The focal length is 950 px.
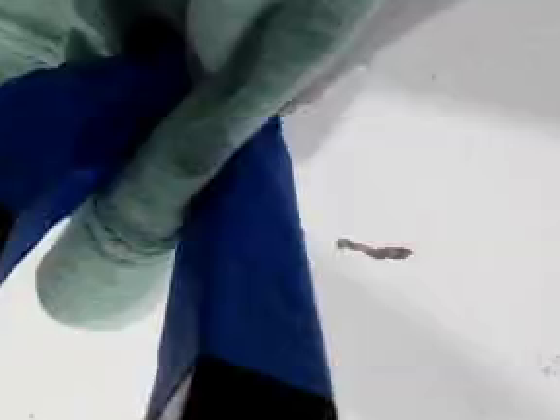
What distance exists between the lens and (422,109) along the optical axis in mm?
142

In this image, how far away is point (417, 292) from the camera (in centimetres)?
16.5

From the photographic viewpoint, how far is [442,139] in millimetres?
144

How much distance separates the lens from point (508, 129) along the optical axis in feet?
0.458

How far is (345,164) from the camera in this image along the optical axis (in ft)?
0.500

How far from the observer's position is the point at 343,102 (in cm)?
14.5

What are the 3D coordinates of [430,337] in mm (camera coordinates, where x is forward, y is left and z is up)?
(171, -26, -22)

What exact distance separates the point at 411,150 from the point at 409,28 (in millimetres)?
21

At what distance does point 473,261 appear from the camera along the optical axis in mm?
157

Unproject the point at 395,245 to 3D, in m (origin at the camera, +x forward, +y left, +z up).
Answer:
(0.160, -0.019, -0.006)

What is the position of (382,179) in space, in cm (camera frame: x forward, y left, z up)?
(15.2, -1.6, 0.5)

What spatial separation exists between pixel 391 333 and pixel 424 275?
0.016 meters

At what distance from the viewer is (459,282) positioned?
16.1 centimetres

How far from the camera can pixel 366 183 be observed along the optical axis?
15.4cm
